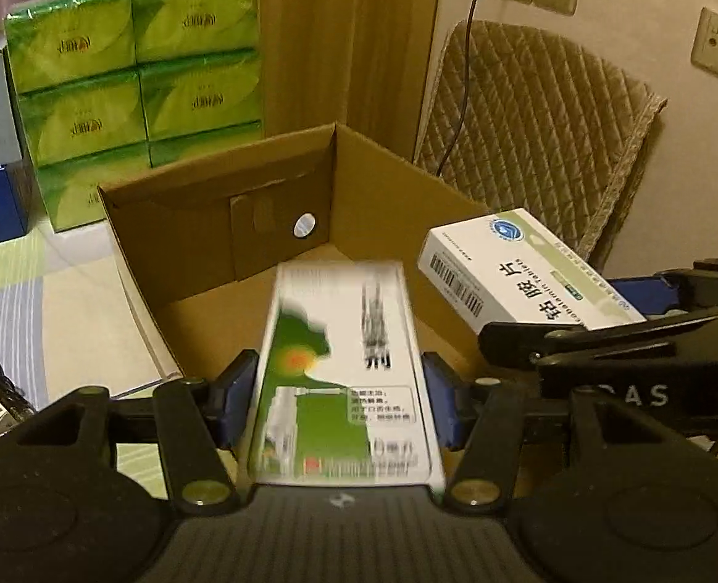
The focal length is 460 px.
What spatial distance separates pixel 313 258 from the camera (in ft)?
1.457

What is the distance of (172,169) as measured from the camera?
304 millimetres

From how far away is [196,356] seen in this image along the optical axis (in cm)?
34.1

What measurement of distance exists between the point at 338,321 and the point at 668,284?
0.161 metres

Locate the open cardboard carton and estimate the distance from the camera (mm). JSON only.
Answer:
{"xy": [221, 200], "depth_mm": 348}

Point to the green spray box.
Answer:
(338,367)

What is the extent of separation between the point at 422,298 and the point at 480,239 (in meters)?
0.169

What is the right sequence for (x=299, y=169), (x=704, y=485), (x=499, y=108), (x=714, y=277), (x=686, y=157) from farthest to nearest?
(x=499, y=108), (x=686, y=157), (x=299, y=169), (x=714, y=277), (x=704, y=485)

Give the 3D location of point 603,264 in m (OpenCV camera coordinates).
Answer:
(0.424, -0.038, 0.718)

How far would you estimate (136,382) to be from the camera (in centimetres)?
31.7

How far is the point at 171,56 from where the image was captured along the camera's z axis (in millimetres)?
387

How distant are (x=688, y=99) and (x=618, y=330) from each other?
0.607 meters

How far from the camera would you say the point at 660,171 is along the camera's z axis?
577 millimetres

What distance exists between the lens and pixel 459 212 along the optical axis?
31.0 centimetres

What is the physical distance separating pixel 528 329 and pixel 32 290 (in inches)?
16.86

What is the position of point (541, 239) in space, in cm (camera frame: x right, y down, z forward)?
(9.6, -2.6, 22.7)

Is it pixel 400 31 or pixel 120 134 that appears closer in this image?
pixel 120 134

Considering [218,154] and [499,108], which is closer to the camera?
[218,154]

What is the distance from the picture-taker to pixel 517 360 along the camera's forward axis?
6.78 inches
